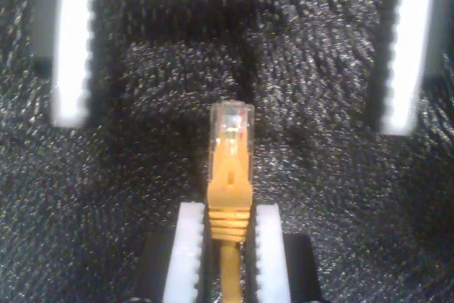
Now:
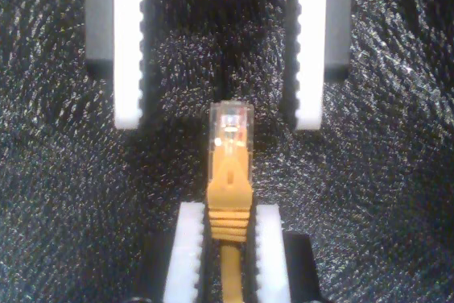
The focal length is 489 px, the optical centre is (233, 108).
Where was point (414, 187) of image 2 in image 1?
[400, 193]
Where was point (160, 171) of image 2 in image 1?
[155, 173]
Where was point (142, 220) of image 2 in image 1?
[136, 220]
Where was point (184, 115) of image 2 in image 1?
[181, 118]
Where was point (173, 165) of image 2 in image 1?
[168, 167]
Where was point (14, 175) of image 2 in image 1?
[10, 174]
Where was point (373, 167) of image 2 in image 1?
[362, 173]
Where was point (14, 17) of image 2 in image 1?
[14, 16]
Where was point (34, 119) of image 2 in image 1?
[31, 119]
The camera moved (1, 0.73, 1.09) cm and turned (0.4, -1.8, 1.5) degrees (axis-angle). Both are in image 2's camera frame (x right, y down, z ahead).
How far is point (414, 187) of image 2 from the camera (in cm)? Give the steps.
Match in image 1: (400, 193)
Lens distortion: small
With the camera's turn undone = (400, 193) rotated by (-0.4, 1.8, -1.5) degrees = (420, 193)
Shift in x = 420 - 414 = 6 px, too small to triangulate
Depth by eye ~ 43.3 cm
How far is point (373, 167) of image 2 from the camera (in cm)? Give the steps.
Match in image 1: (362, 173)
Lens distortion: small
With the camera's turn undone = (362, 173) rotated by (-0.4, 1.8, -1.5) degrees = (380, 173)
Shift in x = 380 - 373 = 7 px, too small to triangulate
Depth by eye ~ 43.6 cm
